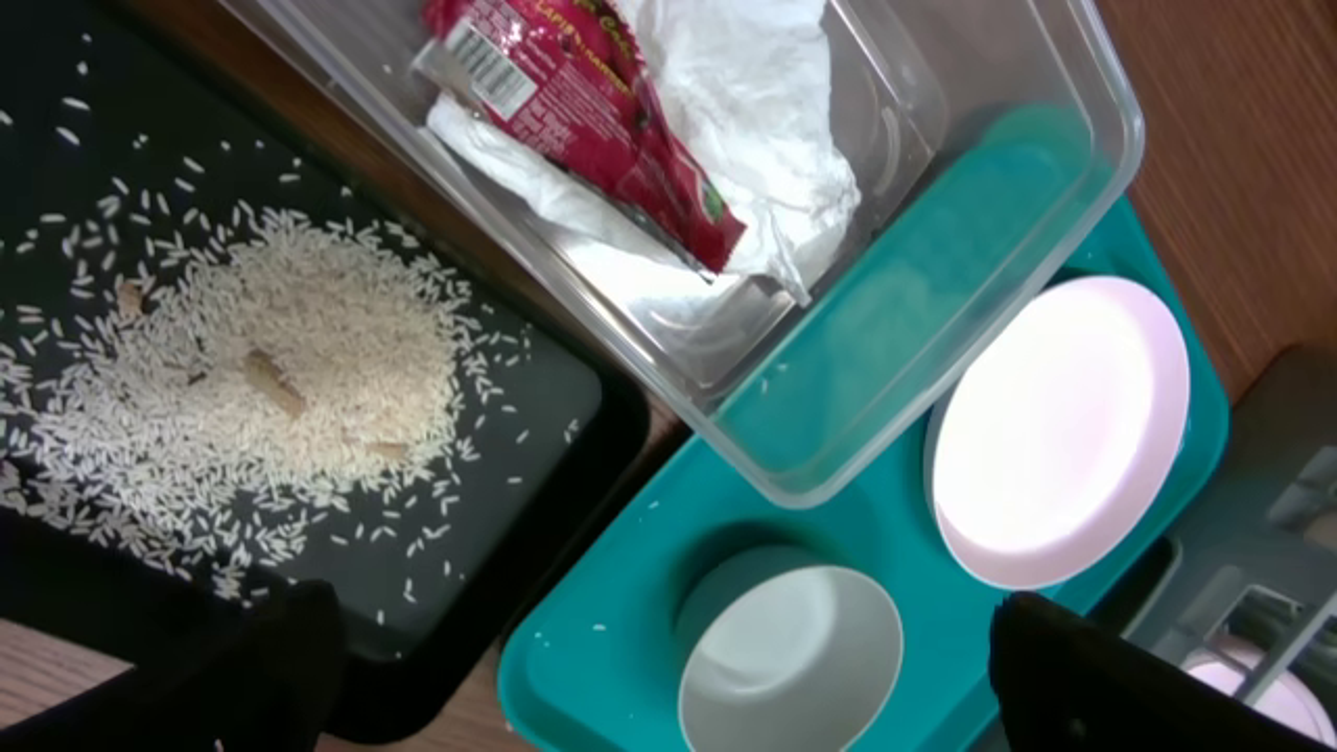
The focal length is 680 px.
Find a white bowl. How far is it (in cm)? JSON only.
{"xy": [1056, 427], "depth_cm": 39.5}
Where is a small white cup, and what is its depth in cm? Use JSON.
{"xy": [790, 636], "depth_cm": 37.0}
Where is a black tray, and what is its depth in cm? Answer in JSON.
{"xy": [80, 592], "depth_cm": 25.5}
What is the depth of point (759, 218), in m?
0.271
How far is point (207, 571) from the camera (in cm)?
27.2
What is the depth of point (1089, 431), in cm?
40.2
